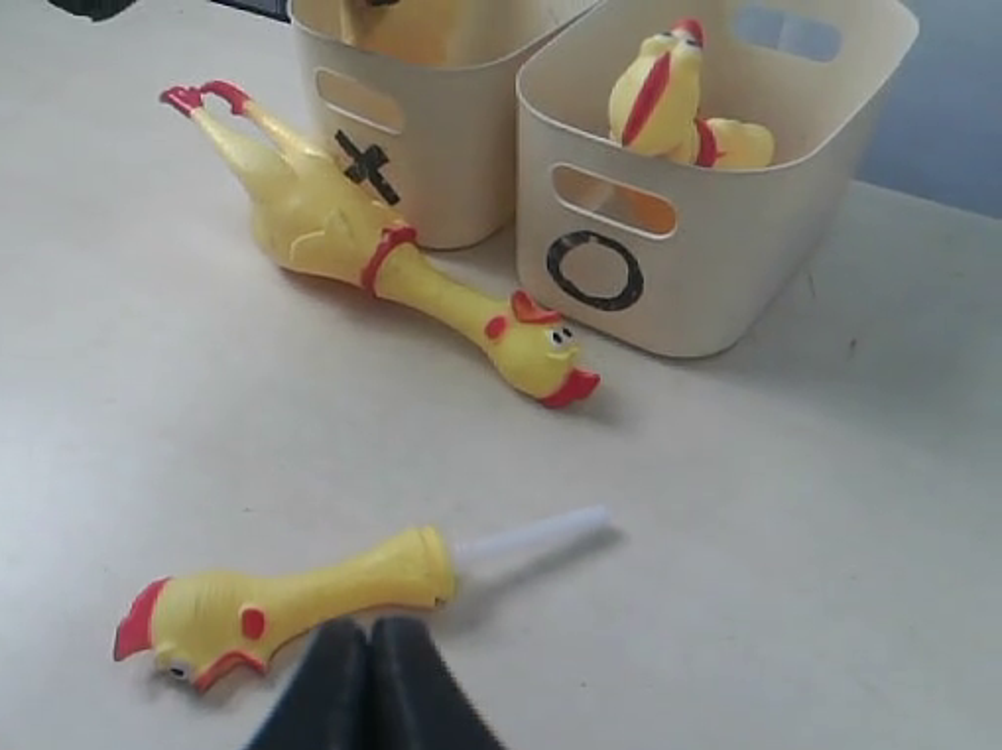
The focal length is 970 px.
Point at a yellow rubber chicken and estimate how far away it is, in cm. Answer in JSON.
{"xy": [321, 227], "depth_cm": 61.8}
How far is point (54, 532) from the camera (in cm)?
54.4
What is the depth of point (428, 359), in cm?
62.1
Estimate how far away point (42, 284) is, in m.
0.69
